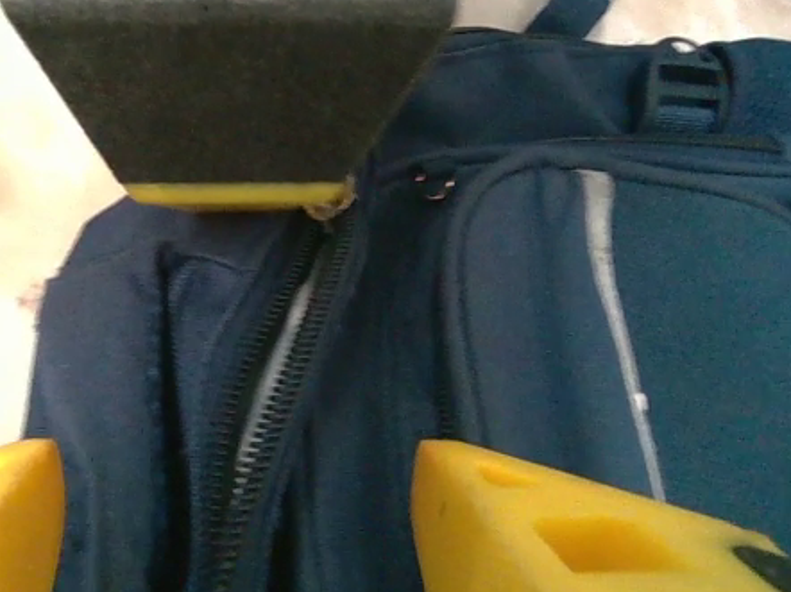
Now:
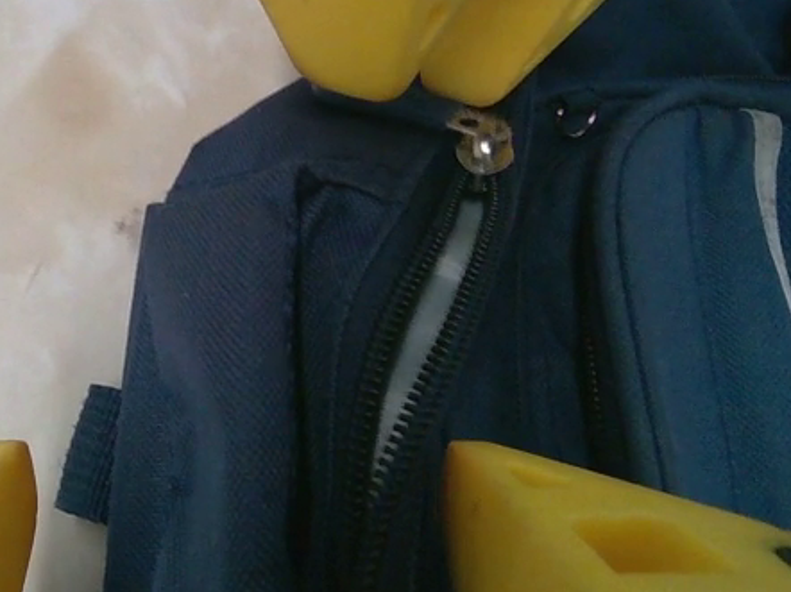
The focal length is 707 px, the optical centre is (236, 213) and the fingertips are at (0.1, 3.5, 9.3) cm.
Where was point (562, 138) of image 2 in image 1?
[423, 201]
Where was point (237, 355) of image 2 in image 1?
[107, 417]
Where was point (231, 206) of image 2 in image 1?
[104, 281]
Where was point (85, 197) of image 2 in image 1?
out of view
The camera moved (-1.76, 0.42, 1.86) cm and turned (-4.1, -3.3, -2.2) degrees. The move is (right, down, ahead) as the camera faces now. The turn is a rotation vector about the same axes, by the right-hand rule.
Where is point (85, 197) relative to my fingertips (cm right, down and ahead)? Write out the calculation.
Match in image 1: out of view, so can't triangulate
Depth ≈ 16.9 cm
Right of the camera = (x - centre x) · depth / focal length = (85 - 236) · 16.9 / 707 = -3.6 cm
Down from the camera = (y - centre y) · depth / focal length = (197 - 213) · 16.9 / 707 = -0.4 cm
From the fingertips = (right, down, depth) - fingertips = (-3.6, -0.4, 16.9) - (0.1, 3.5, 9.3) = (-3.7, -3.9, 7.6) cm
Is that point where the fingertips would close? no
